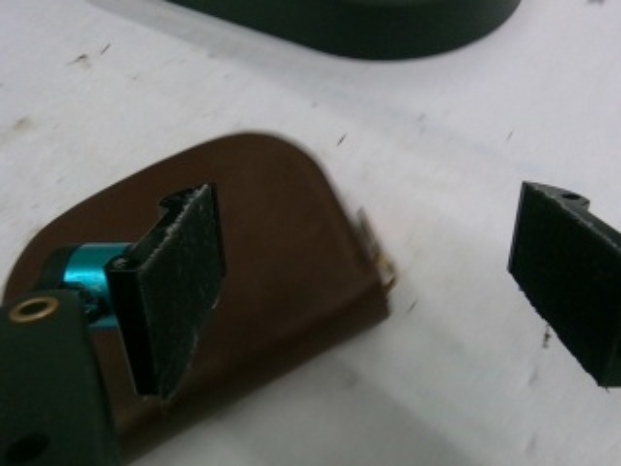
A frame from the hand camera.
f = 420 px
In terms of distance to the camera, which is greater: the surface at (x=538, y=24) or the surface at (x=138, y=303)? surface at (x=538, y=24)
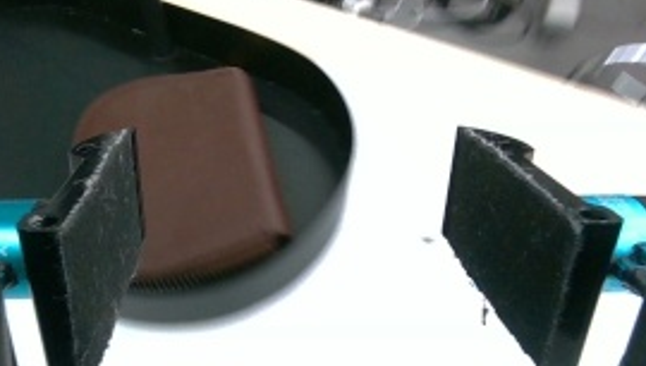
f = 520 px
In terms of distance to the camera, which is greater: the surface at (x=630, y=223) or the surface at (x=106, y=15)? surface at (x=106, y=15)
